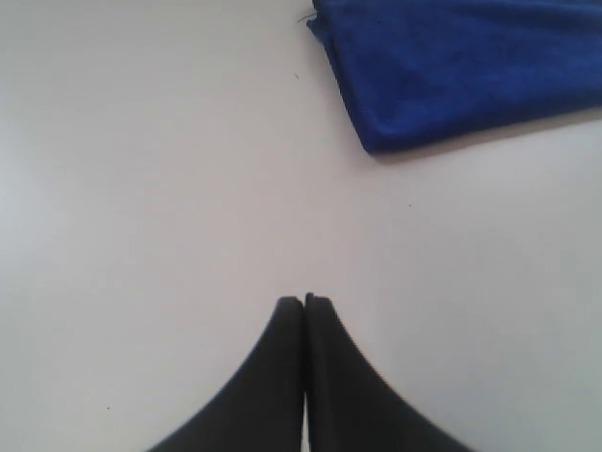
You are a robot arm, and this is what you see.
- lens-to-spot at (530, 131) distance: 40 centimeters
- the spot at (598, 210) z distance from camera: 36 centimeters
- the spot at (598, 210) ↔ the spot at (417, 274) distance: 15 centimeters
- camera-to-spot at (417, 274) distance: 33 centimeters
